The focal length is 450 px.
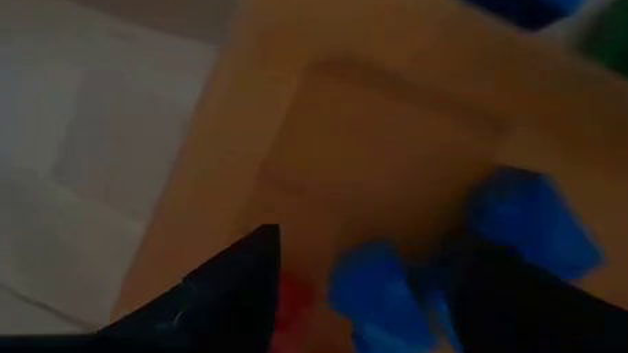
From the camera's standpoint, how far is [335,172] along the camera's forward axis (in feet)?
0.55

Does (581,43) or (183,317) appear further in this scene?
(581,43)

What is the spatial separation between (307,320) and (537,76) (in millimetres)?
123

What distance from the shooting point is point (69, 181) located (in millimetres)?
174

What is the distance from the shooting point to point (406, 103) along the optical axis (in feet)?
0.53

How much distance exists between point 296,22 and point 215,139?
0.05 meters

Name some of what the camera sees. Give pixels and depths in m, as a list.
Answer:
- small blue block [381, 305]: 0.135 m

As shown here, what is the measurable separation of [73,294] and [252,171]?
8.7 cm

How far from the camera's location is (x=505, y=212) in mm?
131

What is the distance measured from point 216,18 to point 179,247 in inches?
3.46

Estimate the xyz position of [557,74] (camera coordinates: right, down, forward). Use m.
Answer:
(0.087, -0.036, 0.156)

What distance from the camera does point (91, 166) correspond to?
172 mm

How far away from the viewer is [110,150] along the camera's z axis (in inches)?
6.75

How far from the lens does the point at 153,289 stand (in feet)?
0.57

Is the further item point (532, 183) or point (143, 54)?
point (143, 54)

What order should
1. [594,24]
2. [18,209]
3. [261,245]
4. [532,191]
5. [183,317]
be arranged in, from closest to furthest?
[183,317], [261,245], [532,191], [594,24], [18,209]

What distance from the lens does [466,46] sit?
15.9 cm

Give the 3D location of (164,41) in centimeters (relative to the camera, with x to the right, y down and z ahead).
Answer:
(-5.6, -5.0, 16.6)
